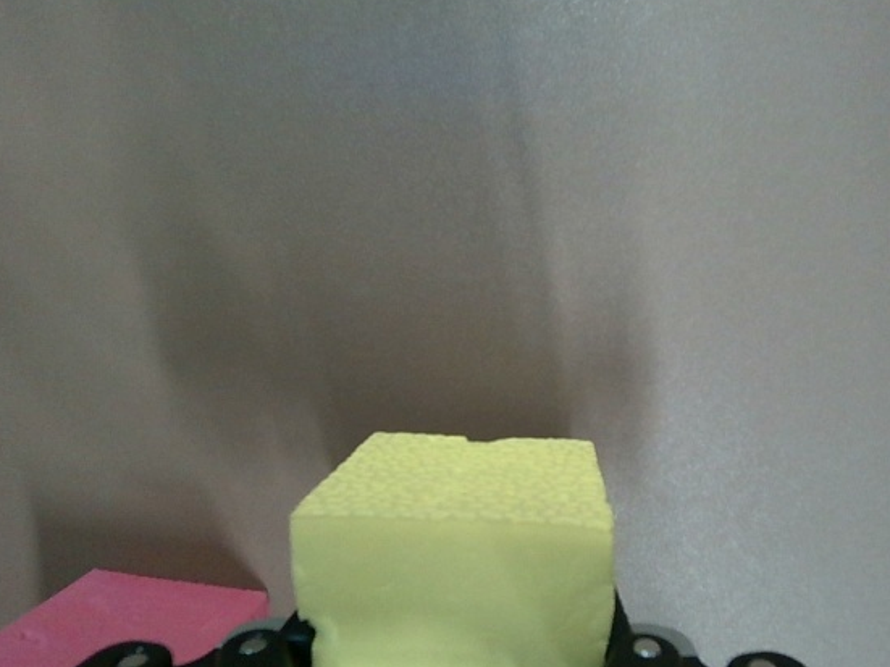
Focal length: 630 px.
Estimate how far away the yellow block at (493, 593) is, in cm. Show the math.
True size ≈ 5.9 cm
Edges: (296, 593), (612, 593)
Size in the image = 612 - 296 = 316 px
Distance = focal length * true size / size in the image = 630 * 5.9 / 316 = 11.8 cm
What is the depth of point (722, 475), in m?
0.185
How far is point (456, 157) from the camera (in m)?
0.174
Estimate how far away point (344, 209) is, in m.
0.178
